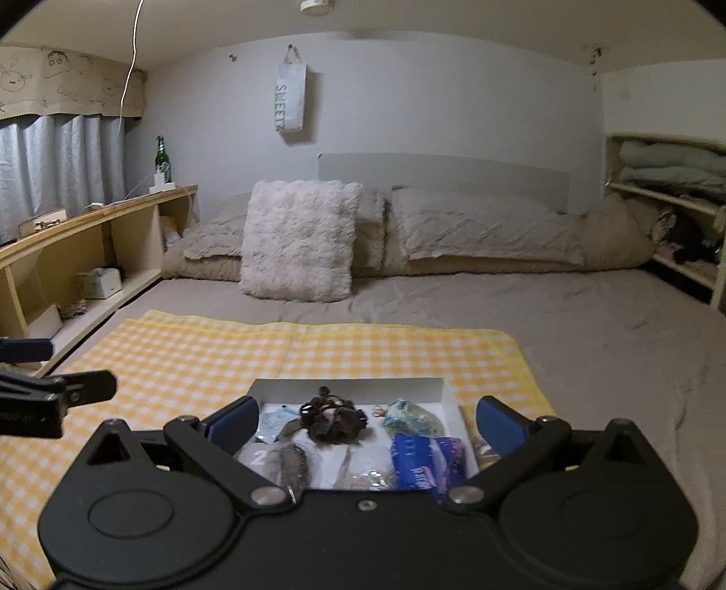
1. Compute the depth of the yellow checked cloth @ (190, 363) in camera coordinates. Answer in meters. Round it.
0.65 m from the camera.
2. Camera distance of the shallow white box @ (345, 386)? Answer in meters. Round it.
0.54 m.
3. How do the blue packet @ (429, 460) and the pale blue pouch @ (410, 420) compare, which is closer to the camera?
The blue packet, by the look of it.
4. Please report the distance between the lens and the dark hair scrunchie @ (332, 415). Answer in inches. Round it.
About 18 in from the camera.
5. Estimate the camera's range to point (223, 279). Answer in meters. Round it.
Depth: 1.08 m.
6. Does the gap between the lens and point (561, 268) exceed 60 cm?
Yes
